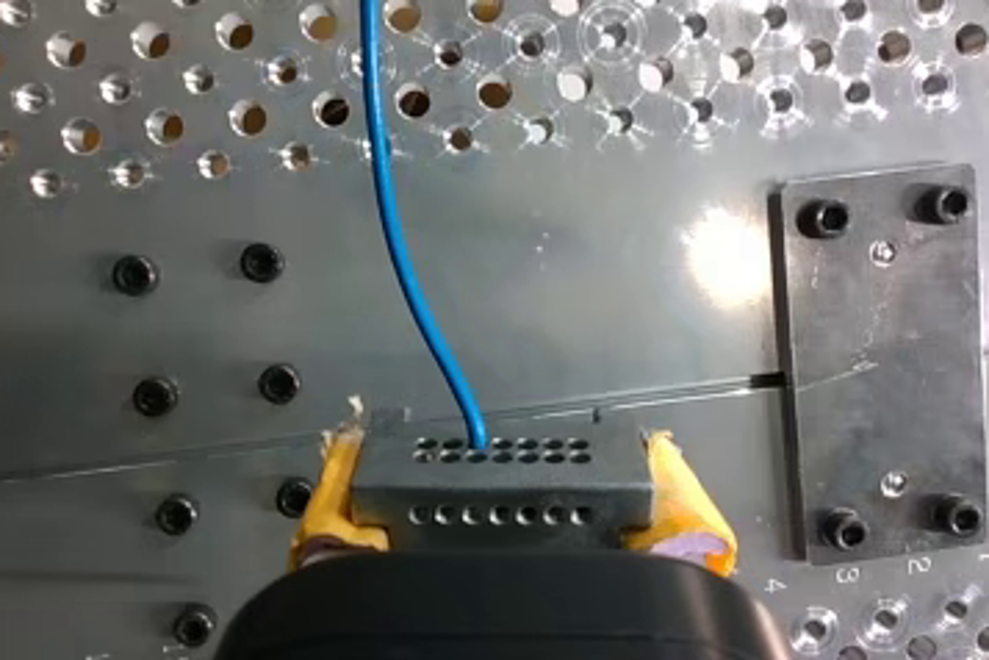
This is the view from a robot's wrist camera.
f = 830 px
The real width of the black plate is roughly 2.0 inches.
